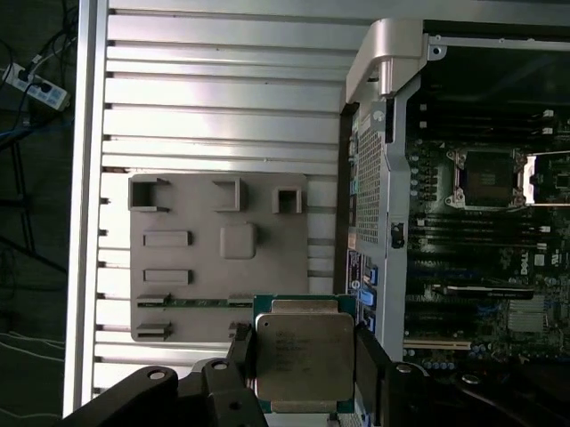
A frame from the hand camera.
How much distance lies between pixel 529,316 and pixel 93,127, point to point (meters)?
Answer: Around 0.581 meters, point to point.
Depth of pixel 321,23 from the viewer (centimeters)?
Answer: Roughly 43.9 centimeters.
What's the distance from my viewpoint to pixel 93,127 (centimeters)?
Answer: It's about 44.0 centimeters away.
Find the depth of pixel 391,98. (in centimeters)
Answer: Its depth is about 28.6 centimeters.
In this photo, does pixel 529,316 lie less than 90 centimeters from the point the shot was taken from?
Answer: Yes.
